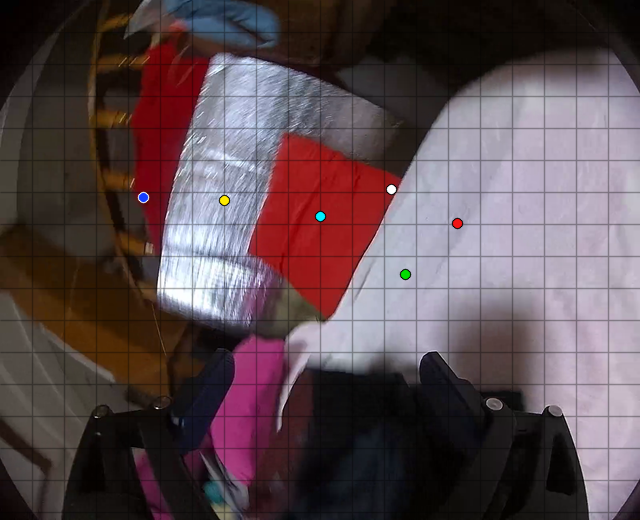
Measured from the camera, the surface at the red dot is 24.5 cm away.
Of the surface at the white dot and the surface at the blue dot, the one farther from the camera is the surface at the blue dot.
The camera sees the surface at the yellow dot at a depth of 70.8 cm.
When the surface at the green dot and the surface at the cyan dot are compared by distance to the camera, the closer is the surface at the green dot.
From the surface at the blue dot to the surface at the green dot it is 88.6 cm.
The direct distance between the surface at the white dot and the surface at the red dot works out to 28.0 cm.
